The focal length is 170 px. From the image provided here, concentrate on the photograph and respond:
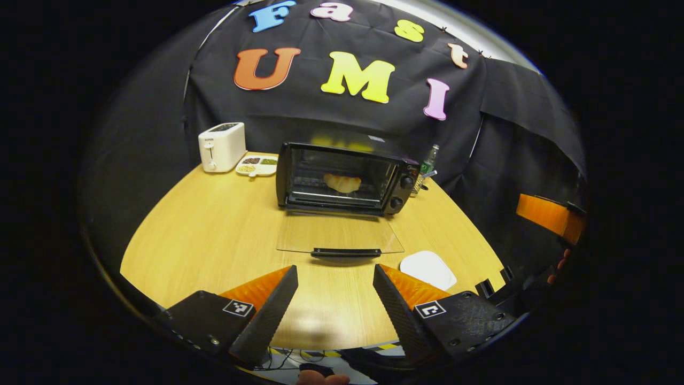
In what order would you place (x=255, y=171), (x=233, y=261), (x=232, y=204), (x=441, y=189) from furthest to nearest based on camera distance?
(x=441, y=189), (x=255, y=171), (x=232, y=204), (x=233, y=261)

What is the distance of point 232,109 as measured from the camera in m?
0.59

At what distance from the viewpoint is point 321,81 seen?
23.69 inches

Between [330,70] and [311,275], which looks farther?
[330,70]

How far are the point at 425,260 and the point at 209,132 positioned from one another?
2.447ft

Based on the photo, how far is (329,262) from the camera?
30.9 centimetres

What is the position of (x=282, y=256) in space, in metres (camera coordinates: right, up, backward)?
(-0.112, -0.129, -0.298)

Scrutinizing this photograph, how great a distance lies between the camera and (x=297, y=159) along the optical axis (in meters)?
0.37

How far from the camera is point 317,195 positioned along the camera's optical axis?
16.46 inches

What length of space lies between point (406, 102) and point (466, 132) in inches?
18.98

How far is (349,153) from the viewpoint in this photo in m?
0.34

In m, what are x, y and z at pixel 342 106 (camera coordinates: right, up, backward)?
(0.008, 0.473, -0.683)

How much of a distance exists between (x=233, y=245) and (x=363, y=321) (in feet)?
0.96

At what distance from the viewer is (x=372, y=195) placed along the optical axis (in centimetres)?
44.8

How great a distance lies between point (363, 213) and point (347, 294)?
236 mm

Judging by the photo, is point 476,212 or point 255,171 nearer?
point 255,171

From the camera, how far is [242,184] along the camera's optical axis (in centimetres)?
46.6

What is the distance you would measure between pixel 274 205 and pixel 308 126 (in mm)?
491

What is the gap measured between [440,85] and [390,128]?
0.46 m

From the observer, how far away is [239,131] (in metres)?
0.53

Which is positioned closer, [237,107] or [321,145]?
[321,145]

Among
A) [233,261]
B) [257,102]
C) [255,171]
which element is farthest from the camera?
[257,102]

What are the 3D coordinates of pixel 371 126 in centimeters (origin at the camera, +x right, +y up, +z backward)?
(14.7, 38.8, -75.0)
